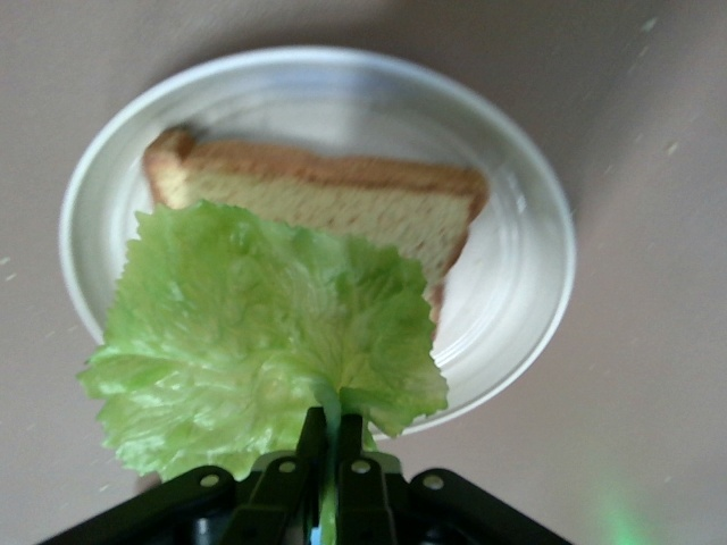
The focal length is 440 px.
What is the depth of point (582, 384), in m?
0.257
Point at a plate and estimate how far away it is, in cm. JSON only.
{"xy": [510, 295], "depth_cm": 19.0}
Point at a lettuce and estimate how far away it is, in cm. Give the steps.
Position in the image: (262, 330)
Edge pixels: (86, 364), (422, 295)
Apparent span = √((422 − 86)² + (364 − 295)²) = 343 px
Actual span ≈ 10.9 cm
Distance from the camera = focal length × actual span / apparent span = 440 × 10.9 / 343 = 14.0 cm
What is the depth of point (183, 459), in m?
0.142
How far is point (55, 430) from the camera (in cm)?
28.6
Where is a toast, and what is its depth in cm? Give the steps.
Position in the image: (341, 198)
Edge pixels: (175, 126), (461, 248)
Apparent span = √((461 − 175)² + (248 − 126)²) = 311 px
Actual span ≈ 10.8 cm
Distance from the camera = focal length × actual span / apparent span = 440 × 10.8 / 311 = 15.3 cm
